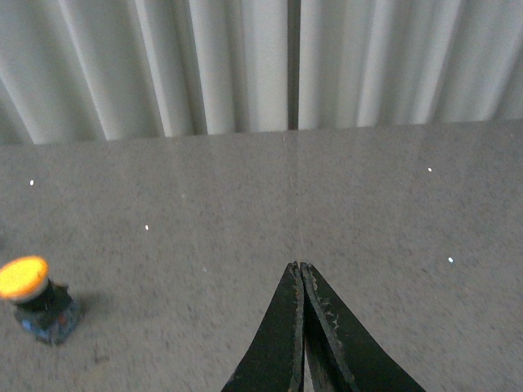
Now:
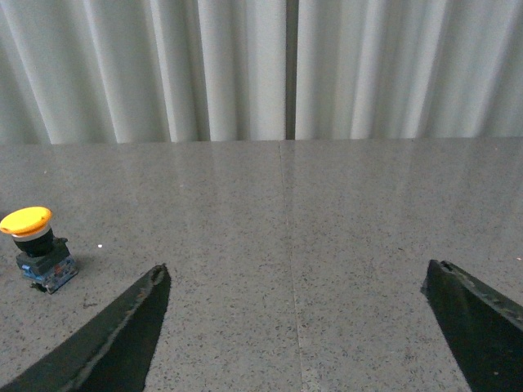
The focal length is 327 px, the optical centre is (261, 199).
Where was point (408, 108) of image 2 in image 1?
[418, 91]
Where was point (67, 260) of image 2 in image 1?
[71, 308]
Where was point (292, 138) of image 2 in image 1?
[295, 127]
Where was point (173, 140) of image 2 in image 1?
[167, 134]
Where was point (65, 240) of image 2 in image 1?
[66, 286]
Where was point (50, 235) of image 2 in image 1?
[49, 288]
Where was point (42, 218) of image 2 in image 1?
[38, 275]
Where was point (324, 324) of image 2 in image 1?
hidden
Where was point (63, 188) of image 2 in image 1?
[54, 203]
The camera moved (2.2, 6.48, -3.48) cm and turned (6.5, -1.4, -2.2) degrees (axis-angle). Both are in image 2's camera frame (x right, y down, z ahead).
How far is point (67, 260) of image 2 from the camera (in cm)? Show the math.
Match in image 1: (71, 308)
Lens distortion: small
Corrected for the turn = (71, 308) rotated by (-6.5, 1.4, 2.2) degrees = (69, 341)
Shift in y = 341 - 260 = 81 px
Pixels from centre = 341 - 199 = 142 px
Depth = (focal length · move down - pixels from centre · move ahead) / shift = (327 · 6.48 - 142 · (-3.48)) / 81 = (2118.96 - (-494.16)) / 81 = 2613.12 / 81 = 32.3 cm
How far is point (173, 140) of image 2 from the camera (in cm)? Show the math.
Match in image 1: (167, 134)
Lens distortion: small
Corrected for the turn = (167, 134) rotated by (-6.5, 1.4, 2.2) degrees = (179, 169)
Shift in y = 169 - 140 = 29 px
Pixels from centre = 169 - 199 = -30 px
Depth = (focal length · move down - pixels from centre · move ahead) / shift = (327 · 6.48 - (-30) · (-3.48)) / 29 = (2118.96 - 104.4) / 29 = 2014.56 / 29 = 69.5 cm
